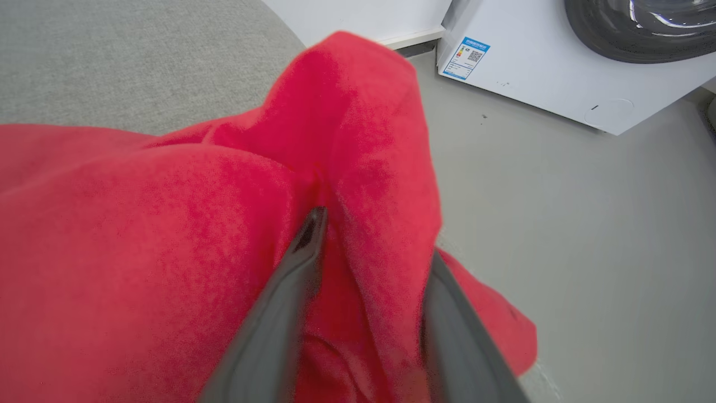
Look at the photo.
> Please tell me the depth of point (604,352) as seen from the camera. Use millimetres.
489 millimetres.
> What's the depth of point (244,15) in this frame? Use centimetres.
19.6 centimetres.
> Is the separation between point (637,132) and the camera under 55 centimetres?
No.
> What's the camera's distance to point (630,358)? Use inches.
19.3 inches.
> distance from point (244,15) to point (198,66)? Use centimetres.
6.3 centimetres.
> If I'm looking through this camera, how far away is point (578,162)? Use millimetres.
691 millimetres.
